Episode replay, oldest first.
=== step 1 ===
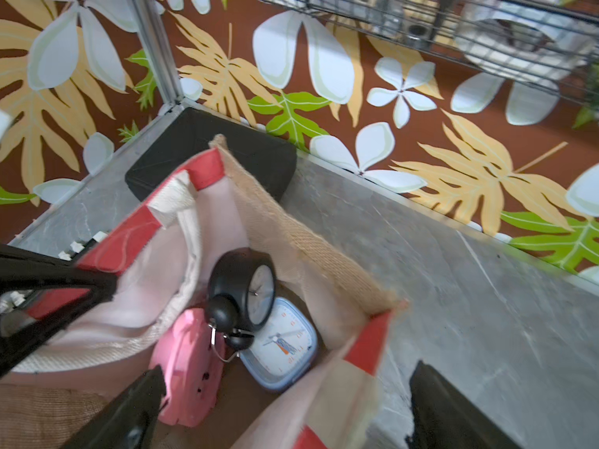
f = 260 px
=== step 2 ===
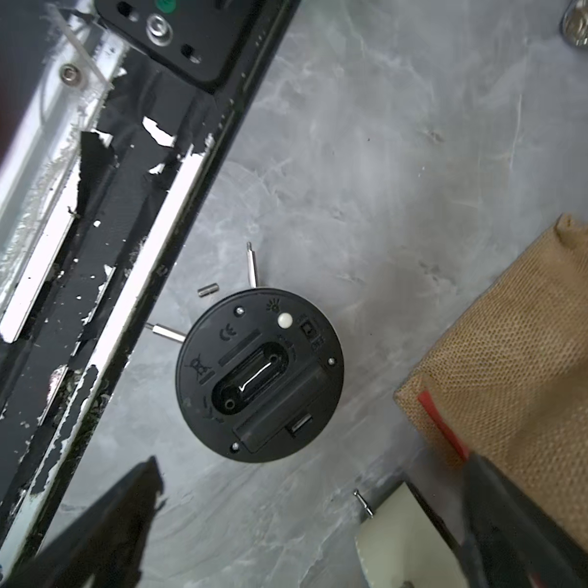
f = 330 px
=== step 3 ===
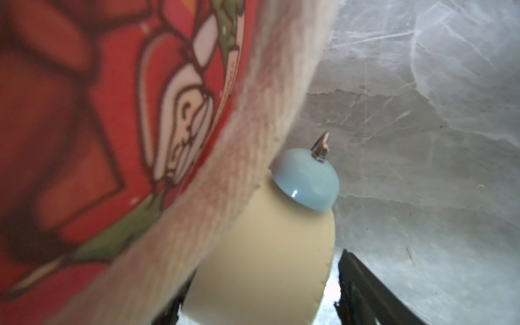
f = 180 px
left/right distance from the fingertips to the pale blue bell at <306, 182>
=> right: 0.8 inches
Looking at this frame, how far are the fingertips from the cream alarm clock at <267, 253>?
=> 1.1 inches
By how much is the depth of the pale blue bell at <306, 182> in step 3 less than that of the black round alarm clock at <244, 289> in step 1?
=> 7.7 inches
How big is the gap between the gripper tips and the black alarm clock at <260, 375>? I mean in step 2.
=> 3.2 inches
